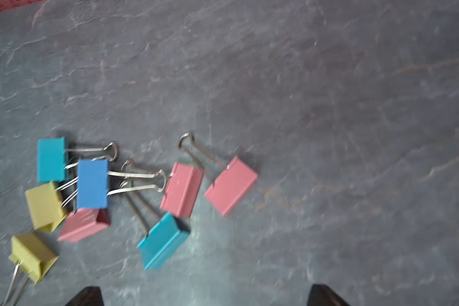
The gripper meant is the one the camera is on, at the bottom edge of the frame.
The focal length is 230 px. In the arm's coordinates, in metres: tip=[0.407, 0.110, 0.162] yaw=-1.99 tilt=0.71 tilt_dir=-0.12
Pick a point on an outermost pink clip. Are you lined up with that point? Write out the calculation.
Outermost pink clip: at (230, 186)
Going straight down, the gripper lands at: (238, 254)
Error right in the picture ≈ -0.004 m
Error up in the picture ≈ 0.064 m
Picture right, in the arm's axes = (cos(yaw), sin(yaw)) = (cos(-1.99), sin(-1.99)) = (-0.407, -0.913)
Picture up, in the arm's axes = (-sin(yaw), cos(yaw)) = (0.913, -0.407)
Move = error right × picture right + error up × picture up = -0.004 × (-0.407, -0.913) + 0.064 × (0.913, -0.407) = (0.060, -0.022) m
Goal = tip + move = (0.407, 0.110) + (0.060, -0.022) = (0.467, 0.088) m
Distance to move = √(0.060² + (-0.022)²) = 0.064 m
Lined up (within 0.02 m)? 0.064 ≥ 0.02, so no
